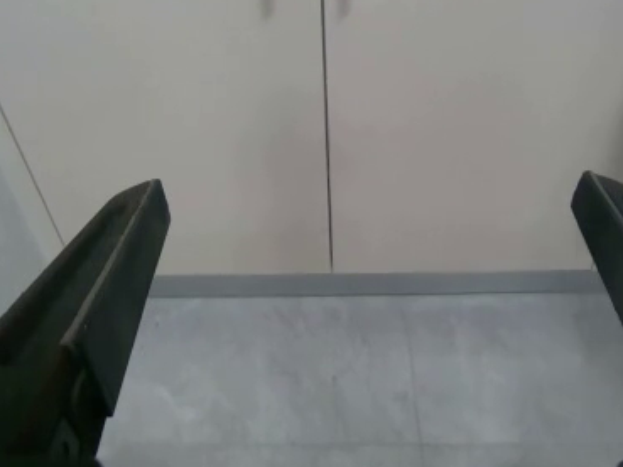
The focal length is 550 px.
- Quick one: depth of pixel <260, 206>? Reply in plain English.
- From the lens, pixel <260, 206> is about 81.3 cm away.
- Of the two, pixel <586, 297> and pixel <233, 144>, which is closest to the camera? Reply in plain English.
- In the depth comparison of pixel <586, 297> and pixel <233, 144>, the closer one is pixel <233, 144>.
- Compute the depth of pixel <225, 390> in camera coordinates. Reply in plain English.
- Seen from the camera, pixel <225, 390> lies at a depth of 88.8 cm.
